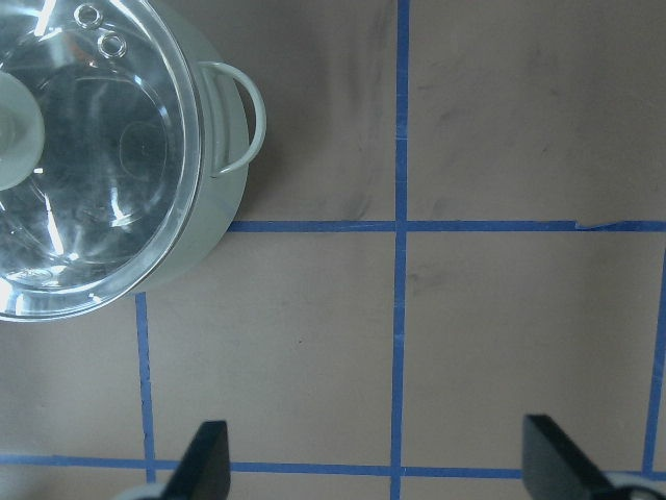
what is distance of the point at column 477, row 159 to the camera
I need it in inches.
16.4 inches.
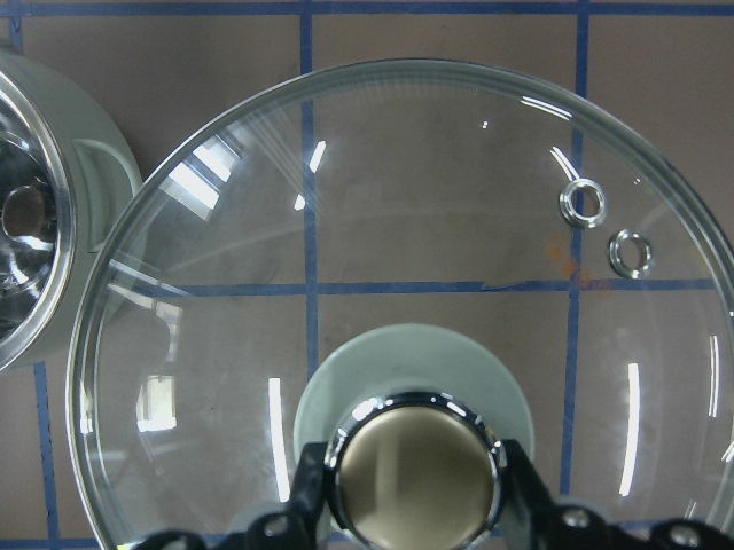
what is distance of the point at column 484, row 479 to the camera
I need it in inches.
5.1 inches.
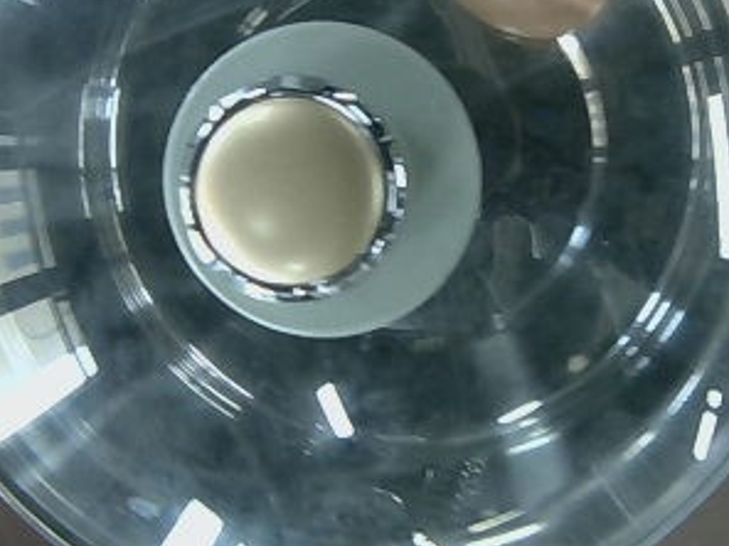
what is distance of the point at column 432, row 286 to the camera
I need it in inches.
9.2 inches.
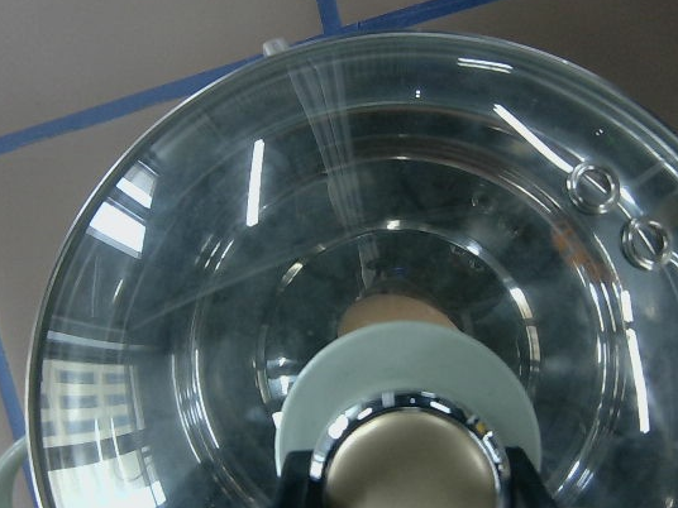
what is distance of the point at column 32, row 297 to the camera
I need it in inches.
13.5 inches.
